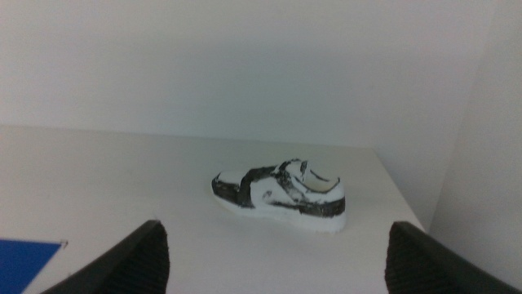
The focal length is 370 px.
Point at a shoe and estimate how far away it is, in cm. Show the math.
Pixel: (280, 193)
Edges: (216, 174), (345, 204)
Apparent span = √((345 - 216)² + (204 - 174)²) = 132 px
True span ≈ 16.4 cm
Distance = focal length × true span / apparent span = 370 × 16.4 / 132 = 46.0 cm
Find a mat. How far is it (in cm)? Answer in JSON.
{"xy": [29, 263], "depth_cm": 35.3}
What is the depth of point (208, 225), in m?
0.42
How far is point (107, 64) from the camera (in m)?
0.62
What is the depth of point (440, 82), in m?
0.61
